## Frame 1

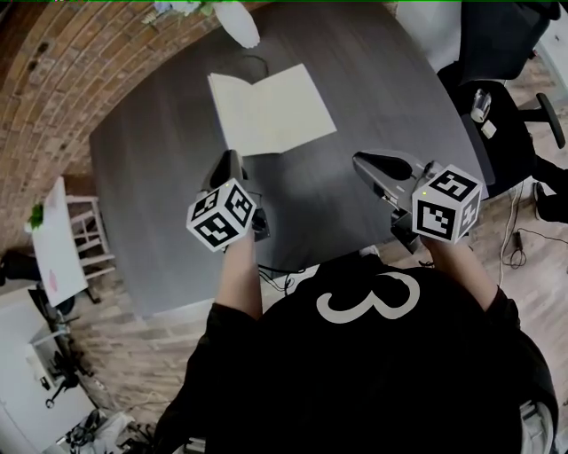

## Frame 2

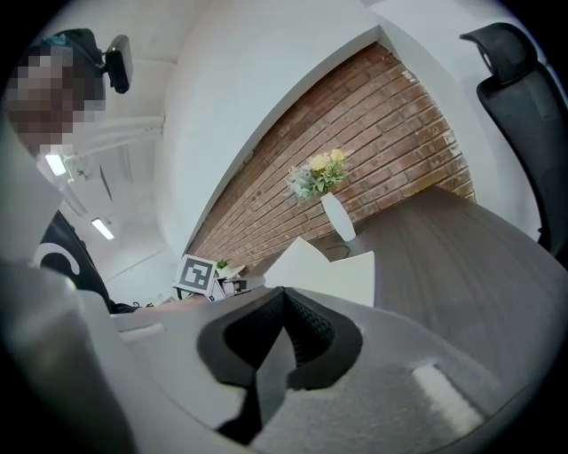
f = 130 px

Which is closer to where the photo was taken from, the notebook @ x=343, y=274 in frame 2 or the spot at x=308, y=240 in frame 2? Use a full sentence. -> Between the notebook @ x=343, y=274 in frame 2 and the spot at x=308, y=240 in frame 2, the one that comes first in depth is the notebook @ x=343, y=274 in frame 2.
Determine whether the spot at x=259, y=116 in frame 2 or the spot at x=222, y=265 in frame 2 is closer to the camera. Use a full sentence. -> Measured from the camera, the closer of the spot at x=259, y=116 in frame 2 and the spot at x=222, y=265 in frame 2 is the spot at x=259, y=116 in frame 2.
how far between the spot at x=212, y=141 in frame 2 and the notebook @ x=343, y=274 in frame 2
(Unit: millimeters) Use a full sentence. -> In the real scene, the spot at x=212, y=141 in frame 2 and the notebook @ x=343, y=274 in frame 2 are separated by 1036 mm, point to point.
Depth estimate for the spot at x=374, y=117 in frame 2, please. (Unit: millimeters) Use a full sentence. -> The spot at x=374, y=117 in frame 2 lies at roughly 418 mm from the camera.
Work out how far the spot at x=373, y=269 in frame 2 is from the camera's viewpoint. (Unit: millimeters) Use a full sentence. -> The distance between the lens and the spot at x=373, y=269 in frame 2 is 289 mm.
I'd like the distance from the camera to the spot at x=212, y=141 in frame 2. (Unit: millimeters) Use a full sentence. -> In camera coordinates, the spot at x=212, y=141 in frame 2 has a depth of 759 mm.
